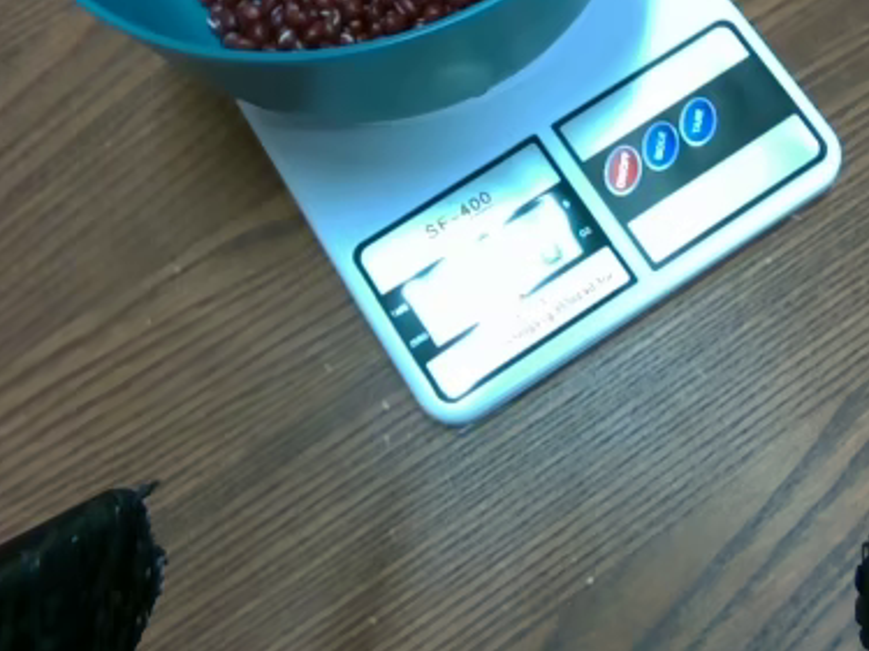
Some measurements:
- Estimate the camera's range to the bowl at [362, 63]. Round it. Reply in plain English.
- Roughly 16 cm from the viewpoint.
- What horizontal-and-vertical displacement aligns the gripper with the bowl at [362, 63]? Round it. Reply in plain English.
- 3 cm to the left and 4 cm up, then it's aligned.
